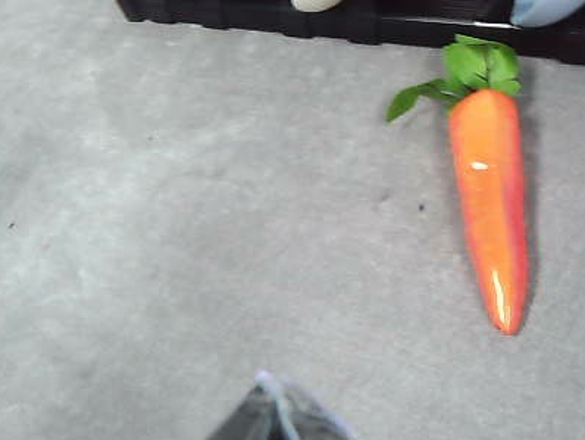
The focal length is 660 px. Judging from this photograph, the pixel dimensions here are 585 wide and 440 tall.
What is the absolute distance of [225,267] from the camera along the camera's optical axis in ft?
1.35

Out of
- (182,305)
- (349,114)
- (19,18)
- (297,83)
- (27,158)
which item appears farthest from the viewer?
(19,18)

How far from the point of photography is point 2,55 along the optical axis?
2.013ft

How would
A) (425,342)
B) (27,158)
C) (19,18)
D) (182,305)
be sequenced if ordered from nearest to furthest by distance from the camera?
(425,342) → (182,305) → (27,158) → (19,18)

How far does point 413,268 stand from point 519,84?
4.95 inches

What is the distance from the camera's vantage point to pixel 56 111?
54.7cm

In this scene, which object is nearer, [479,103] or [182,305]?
[479,103]

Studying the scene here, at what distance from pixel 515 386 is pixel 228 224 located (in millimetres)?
201

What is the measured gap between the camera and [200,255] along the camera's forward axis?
0.42 meters

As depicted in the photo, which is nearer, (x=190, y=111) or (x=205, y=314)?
(x=205, y=314)

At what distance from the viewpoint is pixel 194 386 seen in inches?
14.75

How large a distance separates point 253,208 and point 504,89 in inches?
6.62

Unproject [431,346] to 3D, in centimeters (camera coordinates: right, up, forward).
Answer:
(7.4, -6.7, 35.0)

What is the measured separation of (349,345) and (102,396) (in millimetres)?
151

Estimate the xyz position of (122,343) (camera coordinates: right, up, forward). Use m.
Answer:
(-0.105, -0.077, 0.404)

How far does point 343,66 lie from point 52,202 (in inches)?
9.23

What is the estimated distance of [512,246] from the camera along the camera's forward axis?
344 millimetres

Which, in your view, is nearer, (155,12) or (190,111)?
(190,111)

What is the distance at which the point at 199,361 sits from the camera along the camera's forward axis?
0.38 metres

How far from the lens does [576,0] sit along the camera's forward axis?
36.2cm

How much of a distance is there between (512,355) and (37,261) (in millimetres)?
319

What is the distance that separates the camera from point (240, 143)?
470mm

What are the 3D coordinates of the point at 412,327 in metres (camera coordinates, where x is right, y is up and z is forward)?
(0.065, -0.059, 0.359)
